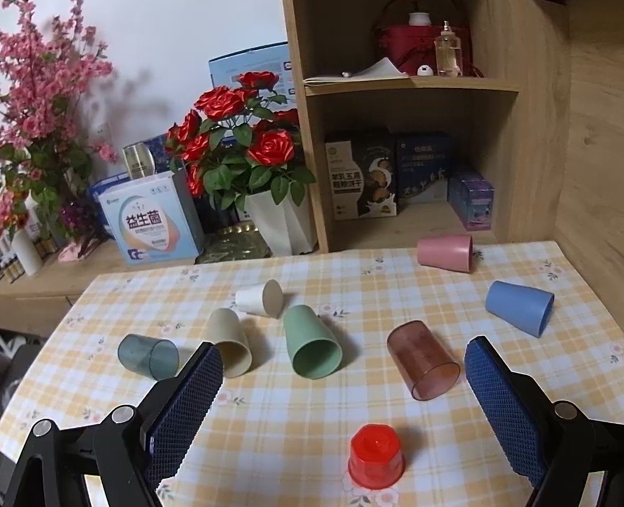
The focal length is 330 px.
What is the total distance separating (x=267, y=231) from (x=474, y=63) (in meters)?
0.666

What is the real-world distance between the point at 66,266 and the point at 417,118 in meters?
1.341

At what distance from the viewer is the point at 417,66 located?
0.636m

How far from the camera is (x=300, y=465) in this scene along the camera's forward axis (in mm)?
328

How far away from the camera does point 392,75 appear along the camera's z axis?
0.497 m

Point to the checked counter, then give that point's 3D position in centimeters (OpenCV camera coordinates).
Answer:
(293,437), at (-2.8, 23.0, 36.4)

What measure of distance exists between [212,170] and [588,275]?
76.5 centimetres

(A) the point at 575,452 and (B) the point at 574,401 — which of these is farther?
(B) the point at 574,401

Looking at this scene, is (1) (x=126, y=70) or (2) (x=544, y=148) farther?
(1) (x=126, y=70)

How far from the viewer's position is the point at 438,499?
25.8cm

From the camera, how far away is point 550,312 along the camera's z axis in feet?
1.464

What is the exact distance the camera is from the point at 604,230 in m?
0.414

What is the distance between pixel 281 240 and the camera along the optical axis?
2.418 ft

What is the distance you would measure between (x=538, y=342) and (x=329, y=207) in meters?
0.536

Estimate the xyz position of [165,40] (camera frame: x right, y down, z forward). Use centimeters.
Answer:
(-48.2, -67.2, 80.0)

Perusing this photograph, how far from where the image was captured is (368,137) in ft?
2.607

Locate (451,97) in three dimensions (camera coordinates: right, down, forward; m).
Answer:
(0.390, -0.454, 0.799)

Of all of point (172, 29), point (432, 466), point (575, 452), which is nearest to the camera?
point (575, 452)
